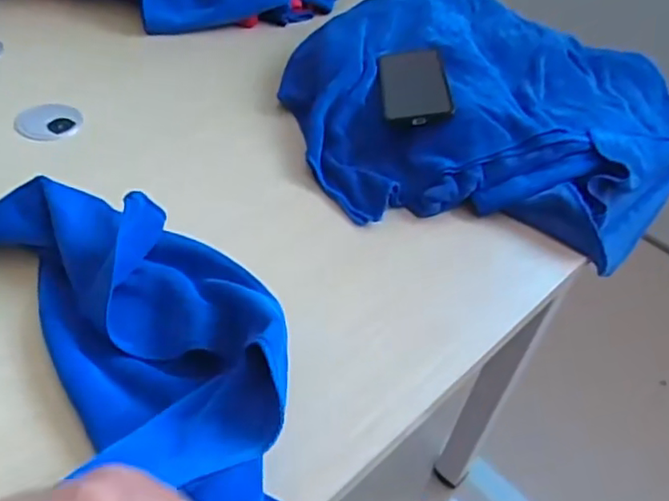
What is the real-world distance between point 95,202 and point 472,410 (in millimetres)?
864

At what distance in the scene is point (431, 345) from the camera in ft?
1.706

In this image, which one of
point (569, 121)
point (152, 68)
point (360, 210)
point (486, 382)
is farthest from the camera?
point (486, 382)

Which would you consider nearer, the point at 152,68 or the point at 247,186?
the point at 247,186

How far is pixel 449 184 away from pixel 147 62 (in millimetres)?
479

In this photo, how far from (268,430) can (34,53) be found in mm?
704

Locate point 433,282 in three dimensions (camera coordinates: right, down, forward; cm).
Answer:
(9.0, 2.9, 57.5)

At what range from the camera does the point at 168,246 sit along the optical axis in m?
0.537

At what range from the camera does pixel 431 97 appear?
0.715 meters

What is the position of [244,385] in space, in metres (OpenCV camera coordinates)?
(-0.060, 0.091, 0.424)

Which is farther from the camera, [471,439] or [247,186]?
[471,439]

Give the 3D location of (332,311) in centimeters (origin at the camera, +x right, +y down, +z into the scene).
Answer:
(-0.1, 5.5, 56.9)

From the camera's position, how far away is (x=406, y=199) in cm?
66.7

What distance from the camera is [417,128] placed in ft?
2.299

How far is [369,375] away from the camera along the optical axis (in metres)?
0.507

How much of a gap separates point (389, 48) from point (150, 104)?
1.066 ft

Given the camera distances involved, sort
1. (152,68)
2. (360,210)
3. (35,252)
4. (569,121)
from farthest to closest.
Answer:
(152,68) > (569,121) > (360,210) > (35,252)

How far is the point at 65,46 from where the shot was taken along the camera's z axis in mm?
873

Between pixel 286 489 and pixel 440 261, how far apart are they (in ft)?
0.850

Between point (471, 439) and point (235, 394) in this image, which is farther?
point (471, 439)

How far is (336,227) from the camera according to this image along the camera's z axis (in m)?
0.651

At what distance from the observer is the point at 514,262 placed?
62.5cm

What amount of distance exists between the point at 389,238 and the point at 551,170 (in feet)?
0.693
